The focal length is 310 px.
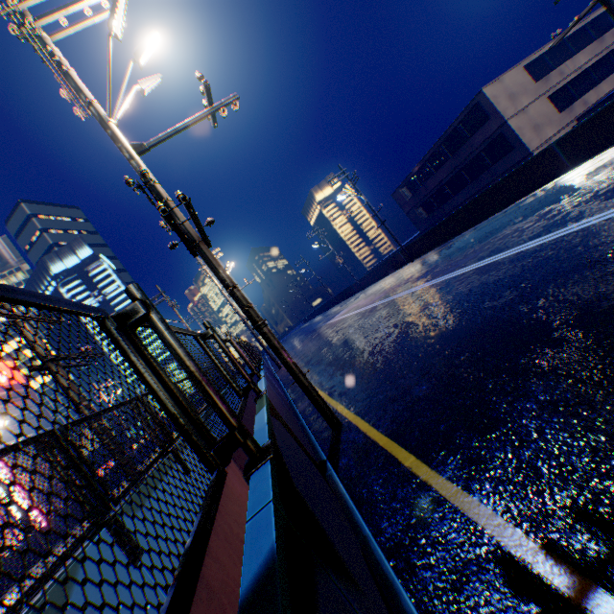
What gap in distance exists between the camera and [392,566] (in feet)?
7.50

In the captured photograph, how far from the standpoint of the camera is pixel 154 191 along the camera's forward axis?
5348mm

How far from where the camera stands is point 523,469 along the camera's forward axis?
7.43 feet

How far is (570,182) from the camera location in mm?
10297

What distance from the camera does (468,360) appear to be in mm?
4273

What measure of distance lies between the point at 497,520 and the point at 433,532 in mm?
487

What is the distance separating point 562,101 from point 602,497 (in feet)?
116

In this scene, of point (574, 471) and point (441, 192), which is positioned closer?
point (574, 471)

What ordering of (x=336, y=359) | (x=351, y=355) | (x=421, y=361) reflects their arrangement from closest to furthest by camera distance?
1. (x=421, y=361)
2. (x=351, y=355)
3. (x=336, y=359)

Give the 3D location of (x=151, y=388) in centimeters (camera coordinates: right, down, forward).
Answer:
(-85, 44, 167)

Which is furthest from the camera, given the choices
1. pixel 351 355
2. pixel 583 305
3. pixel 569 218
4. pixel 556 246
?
pixel 351 355

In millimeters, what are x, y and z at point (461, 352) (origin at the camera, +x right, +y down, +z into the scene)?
(2332, 686, 4621)

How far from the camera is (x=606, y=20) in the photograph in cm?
2630

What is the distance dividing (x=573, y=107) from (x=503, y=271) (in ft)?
91.7

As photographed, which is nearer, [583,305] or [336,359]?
[583,305]

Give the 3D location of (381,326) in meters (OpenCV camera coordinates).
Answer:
(2.52, 0.67, 10.39)

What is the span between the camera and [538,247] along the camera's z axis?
6574mm

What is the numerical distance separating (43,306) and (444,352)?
511cm

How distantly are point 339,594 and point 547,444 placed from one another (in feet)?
6.61

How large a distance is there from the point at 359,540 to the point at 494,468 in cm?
128

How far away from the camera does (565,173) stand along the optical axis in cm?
1241

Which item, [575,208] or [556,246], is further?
[575,208]

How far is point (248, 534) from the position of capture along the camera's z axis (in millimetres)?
1146
